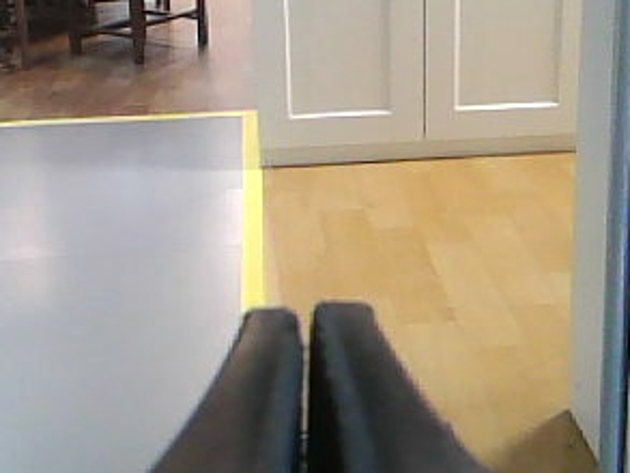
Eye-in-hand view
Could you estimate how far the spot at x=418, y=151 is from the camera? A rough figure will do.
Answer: 3.1 metres
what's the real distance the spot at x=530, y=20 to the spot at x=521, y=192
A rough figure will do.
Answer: 0.5 metres
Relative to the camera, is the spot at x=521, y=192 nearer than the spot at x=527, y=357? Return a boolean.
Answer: False
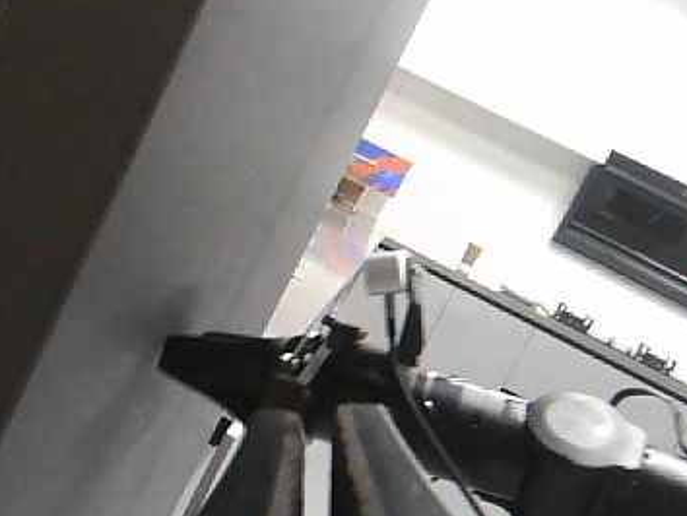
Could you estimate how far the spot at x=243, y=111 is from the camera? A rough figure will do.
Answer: 0.5 metres
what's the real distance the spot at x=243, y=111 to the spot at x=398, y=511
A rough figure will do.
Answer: 0.4 metres
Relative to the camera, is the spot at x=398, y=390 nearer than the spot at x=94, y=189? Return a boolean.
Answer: False
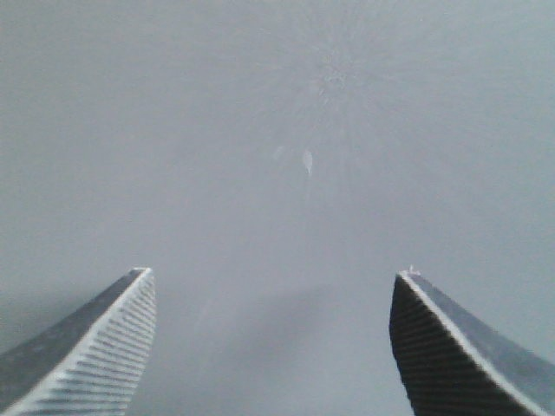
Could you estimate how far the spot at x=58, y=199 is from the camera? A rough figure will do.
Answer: 0.2 metres
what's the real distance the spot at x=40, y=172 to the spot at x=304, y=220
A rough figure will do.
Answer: 0.1 metres
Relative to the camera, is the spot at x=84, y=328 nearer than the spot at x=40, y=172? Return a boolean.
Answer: True
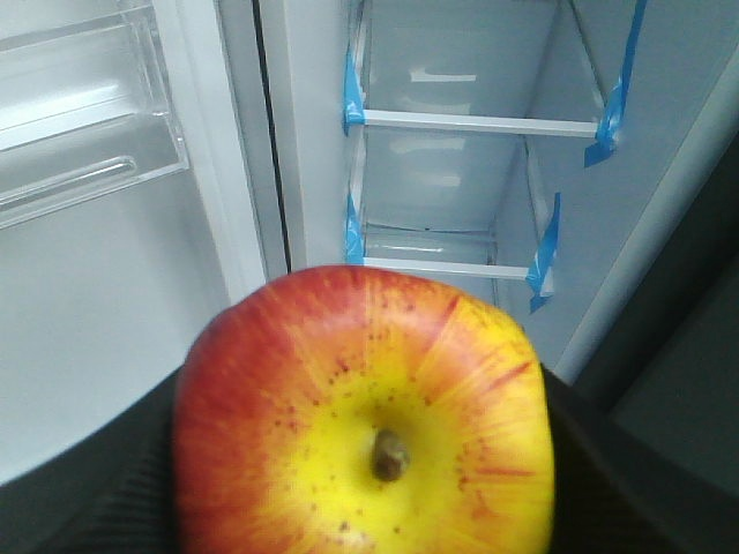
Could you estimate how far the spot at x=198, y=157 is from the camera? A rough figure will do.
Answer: 0.3 metres
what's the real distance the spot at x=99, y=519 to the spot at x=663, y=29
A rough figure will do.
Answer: 0.6 metres
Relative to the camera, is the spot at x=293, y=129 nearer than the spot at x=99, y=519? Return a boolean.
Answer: False
